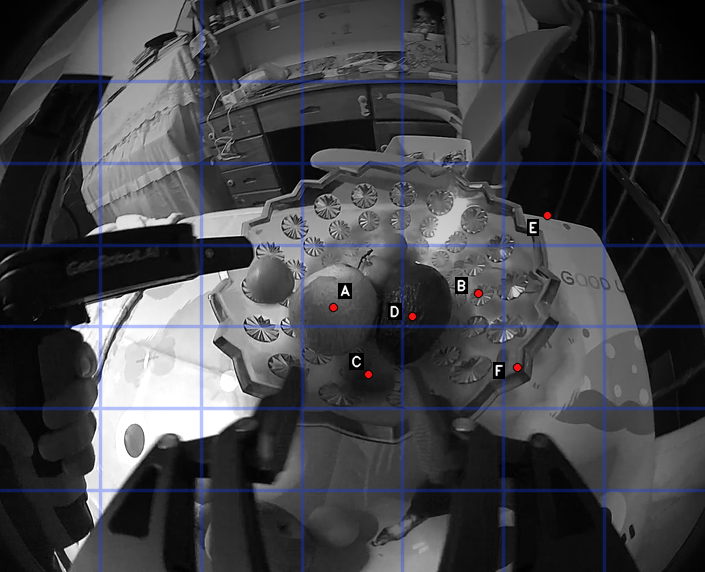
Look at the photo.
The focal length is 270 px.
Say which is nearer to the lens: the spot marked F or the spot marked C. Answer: The spot marked F.
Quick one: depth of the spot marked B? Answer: 21.4 cm.
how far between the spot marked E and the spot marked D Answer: 79.0 cm.
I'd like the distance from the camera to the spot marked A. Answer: 17.1 cm.
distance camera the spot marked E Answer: 64.9 cm.
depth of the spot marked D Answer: 17.7 cm.
